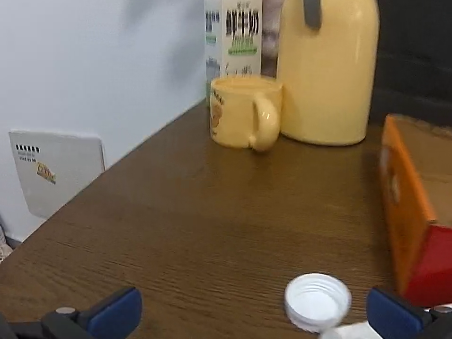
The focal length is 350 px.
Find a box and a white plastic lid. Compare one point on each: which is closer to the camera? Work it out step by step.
Box: at (234, 2), depth ≈ 47.3 cm
White plastic lid: at (316, 300), depth ≈ 21.2 cm
Comparison: 21.2 < 47.3
Closer to the camera: white plastic lid
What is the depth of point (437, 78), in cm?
50.5
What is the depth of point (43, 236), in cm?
27.8
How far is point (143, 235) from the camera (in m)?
0.290
